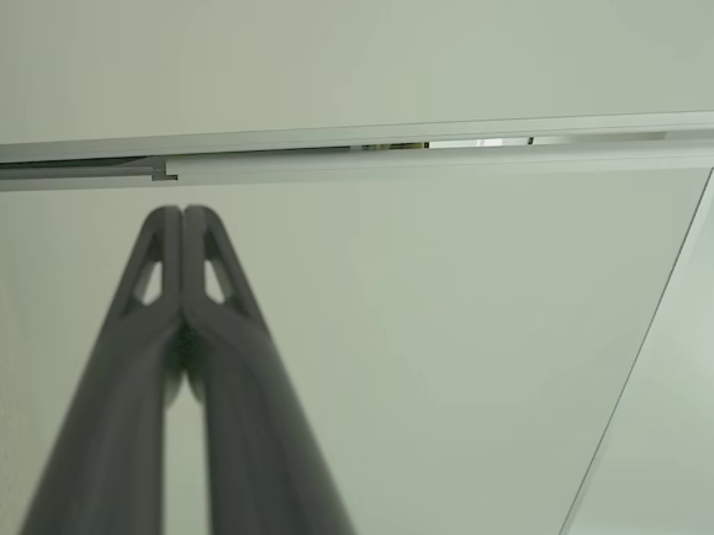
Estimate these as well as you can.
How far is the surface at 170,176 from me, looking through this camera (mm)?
807 millimetres
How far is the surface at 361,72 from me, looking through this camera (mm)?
789 millimetres
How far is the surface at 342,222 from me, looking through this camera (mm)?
901 millimetres
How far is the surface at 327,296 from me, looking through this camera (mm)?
957 millimetres
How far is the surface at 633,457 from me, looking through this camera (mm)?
1266 millimetres
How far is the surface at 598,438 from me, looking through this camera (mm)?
1209 millimetres
